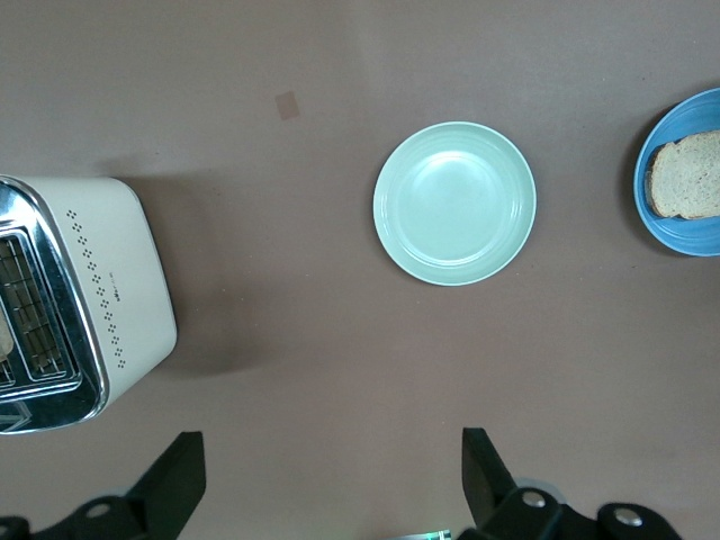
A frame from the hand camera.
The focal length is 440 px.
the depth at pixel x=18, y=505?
Approx. 0.659 m.
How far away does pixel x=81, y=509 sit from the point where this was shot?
Approx. 0.105 m.
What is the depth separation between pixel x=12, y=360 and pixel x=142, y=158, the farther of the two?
Approx. 0.134 m.
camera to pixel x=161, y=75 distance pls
Approx. 0.529 m.
